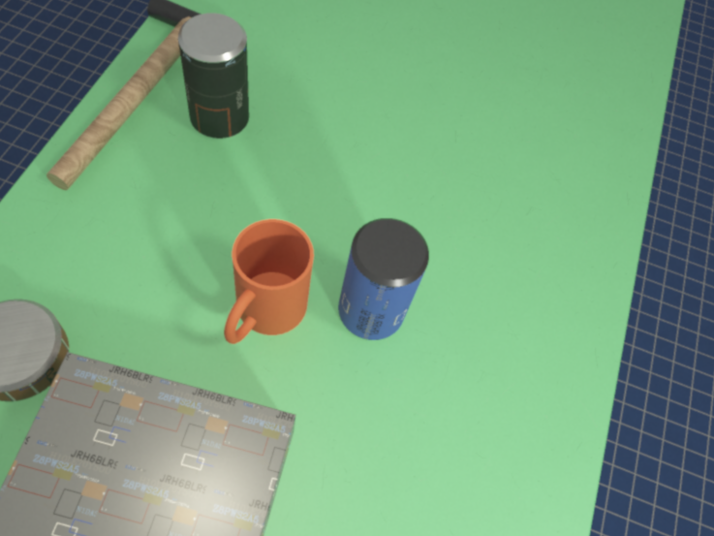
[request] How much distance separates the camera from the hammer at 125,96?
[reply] 721 millimetres
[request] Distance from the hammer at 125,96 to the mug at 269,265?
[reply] 256 millimetres
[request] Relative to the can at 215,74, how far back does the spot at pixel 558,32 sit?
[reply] 240 millimetres
